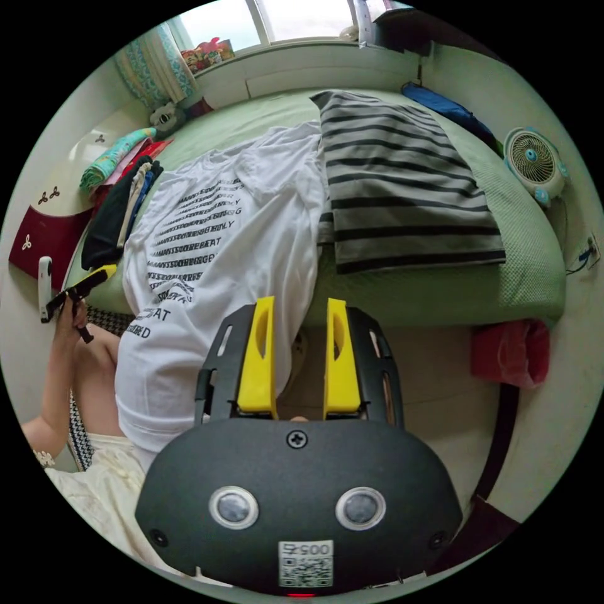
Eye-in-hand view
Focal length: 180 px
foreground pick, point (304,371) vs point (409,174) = Point (409,174)
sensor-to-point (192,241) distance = 25.2 centimeters
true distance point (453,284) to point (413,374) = 51.8 centimeters
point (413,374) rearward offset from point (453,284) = 37.5 centimeters
